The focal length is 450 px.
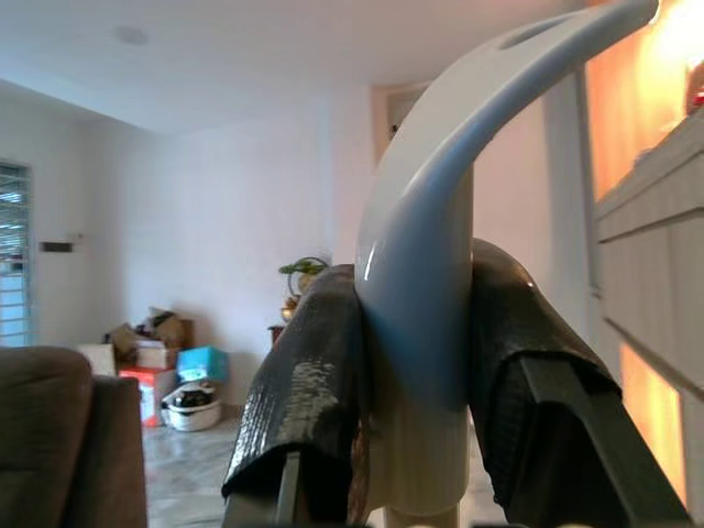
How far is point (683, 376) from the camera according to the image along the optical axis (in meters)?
0.820

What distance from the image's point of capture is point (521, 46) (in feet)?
0.210

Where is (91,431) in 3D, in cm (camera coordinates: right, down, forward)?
(-51.9, 34.9, 87.8)

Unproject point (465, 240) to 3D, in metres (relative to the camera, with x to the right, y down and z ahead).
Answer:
(0.018, -0.003, 0.070)

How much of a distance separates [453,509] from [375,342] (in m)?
0.049

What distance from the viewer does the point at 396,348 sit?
0.074 metres

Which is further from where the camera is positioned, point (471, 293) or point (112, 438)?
point (112, 438)

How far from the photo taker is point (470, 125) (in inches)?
2.39

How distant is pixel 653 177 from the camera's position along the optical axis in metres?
0.948

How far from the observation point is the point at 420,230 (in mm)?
66

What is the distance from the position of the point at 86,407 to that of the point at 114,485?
17.3 cm

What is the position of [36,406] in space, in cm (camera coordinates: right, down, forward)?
(-57.2, 27.1, 80.0)

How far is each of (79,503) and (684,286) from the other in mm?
1186

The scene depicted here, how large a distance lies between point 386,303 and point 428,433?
29 mm

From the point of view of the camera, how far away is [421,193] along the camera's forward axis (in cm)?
6.4

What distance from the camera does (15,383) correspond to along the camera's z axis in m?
0.800

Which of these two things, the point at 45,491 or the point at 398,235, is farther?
the point at 45,491

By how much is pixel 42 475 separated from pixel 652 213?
131.6cm

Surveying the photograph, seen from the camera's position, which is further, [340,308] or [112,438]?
[112,438]

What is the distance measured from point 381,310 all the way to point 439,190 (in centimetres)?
2.2

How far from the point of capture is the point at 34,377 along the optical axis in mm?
810
